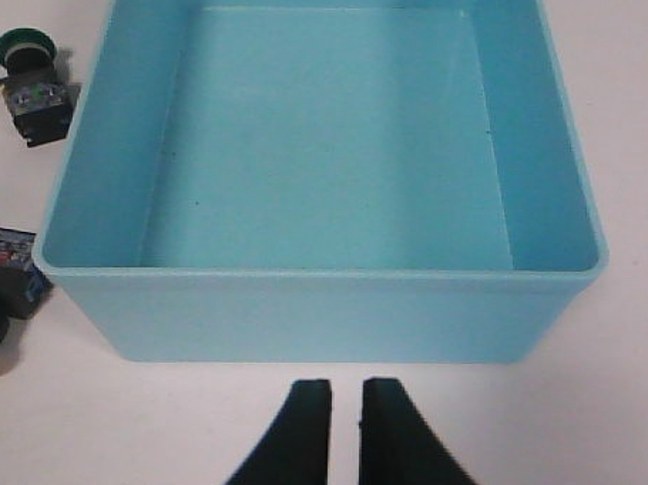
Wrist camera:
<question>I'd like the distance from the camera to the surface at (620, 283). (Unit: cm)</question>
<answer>40.1</answer>
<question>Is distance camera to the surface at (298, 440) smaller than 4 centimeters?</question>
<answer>no</answer>
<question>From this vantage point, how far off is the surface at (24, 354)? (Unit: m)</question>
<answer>0.380</answer>
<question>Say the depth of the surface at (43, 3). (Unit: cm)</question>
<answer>55.5</answer>
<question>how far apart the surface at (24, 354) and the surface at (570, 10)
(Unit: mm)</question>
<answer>454</answer>
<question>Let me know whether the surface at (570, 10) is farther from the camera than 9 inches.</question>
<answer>yes</answer>
